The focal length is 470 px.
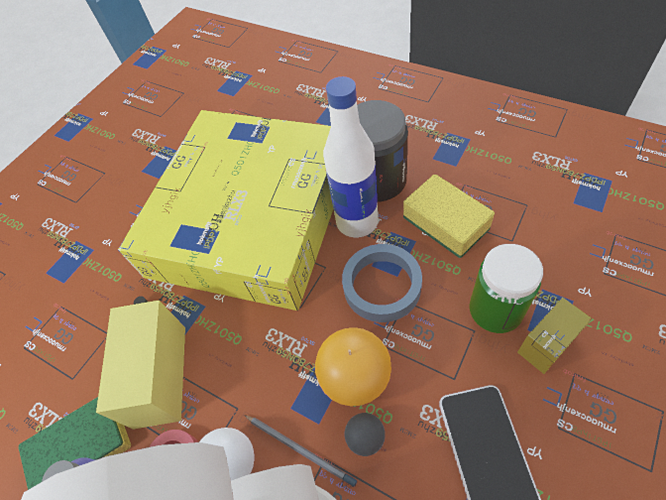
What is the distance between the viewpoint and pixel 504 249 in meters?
0.50

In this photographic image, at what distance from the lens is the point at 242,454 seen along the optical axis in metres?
0.47

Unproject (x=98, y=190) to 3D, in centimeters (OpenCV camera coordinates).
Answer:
(-37.0, -9.4, 76.0)

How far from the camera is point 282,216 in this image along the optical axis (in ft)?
1.96

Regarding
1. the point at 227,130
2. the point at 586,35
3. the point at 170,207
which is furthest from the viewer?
the point at 586,35

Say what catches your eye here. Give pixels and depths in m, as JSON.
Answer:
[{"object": "jar", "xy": [505, 288], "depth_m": 0.474}, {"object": "pencil", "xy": [302, 451], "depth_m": 0.510}, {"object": "sponge", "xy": [448, 215], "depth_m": 0.612}]

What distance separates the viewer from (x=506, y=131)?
72.9 centimetres

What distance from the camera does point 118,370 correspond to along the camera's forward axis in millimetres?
506

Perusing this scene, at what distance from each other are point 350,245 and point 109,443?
0.37m

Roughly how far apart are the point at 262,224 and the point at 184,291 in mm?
149

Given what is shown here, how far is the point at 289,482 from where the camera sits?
367 millimetres

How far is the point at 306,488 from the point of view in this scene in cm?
37.6

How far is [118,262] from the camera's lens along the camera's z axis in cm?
68.1

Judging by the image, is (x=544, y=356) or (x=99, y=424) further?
(x=99, y=424)

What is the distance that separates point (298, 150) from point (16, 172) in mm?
504

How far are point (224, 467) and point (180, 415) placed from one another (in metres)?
0.31

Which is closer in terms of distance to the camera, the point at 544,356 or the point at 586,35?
the point at 544,356

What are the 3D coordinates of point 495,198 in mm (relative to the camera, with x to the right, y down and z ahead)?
(230, -72, 664)
